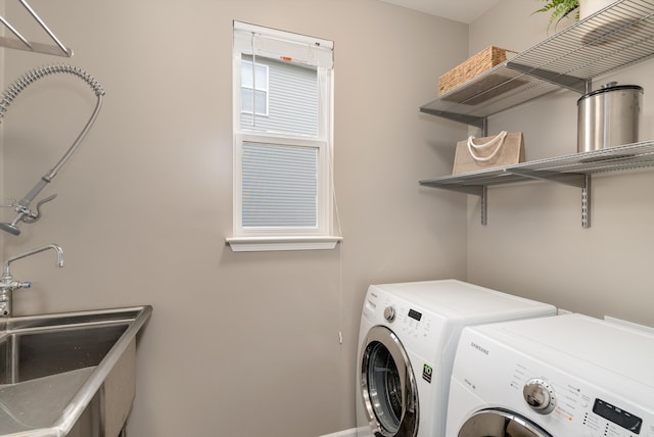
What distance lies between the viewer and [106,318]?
1372 mm

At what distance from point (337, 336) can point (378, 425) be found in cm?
48

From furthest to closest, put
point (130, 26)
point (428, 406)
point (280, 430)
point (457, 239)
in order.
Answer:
point (457, 239) → point (280, 430) → point (130, 26) → point (428, 406)

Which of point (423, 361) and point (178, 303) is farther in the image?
point (178, 303)

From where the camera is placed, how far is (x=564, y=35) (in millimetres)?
1138

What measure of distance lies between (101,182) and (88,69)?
0.50 meters

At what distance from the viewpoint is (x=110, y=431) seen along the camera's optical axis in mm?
996

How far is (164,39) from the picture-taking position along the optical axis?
58.8 inches

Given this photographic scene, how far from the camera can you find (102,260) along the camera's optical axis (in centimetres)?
141

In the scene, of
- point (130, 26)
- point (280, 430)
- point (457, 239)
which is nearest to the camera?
point (130, 26)

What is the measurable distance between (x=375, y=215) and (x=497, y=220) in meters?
0.75

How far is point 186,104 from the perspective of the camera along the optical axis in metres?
1.53

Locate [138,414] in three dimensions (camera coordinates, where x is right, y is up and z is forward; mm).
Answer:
(-885, -919, 1463)

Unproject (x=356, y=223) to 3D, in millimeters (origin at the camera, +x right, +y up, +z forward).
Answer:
(174, -27, 1860)

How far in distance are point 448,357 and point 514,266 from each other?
3.03 ft

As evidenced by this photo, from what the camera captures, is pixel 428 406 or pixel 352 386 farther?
pixel 352 386

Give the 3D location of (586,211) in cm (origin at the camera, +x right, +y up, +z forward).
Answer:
(118, 3, 142)

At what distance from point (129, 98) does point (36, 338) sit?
109 cm

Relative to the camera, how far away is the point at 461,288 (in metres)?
1.72

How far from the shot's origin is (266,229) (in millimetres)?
1730

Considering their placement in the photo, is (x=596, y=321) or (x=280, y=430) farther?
(x=280, y=430)

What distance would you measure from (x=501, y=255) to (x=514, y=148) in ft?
2.35

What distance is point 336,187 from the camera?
182cm
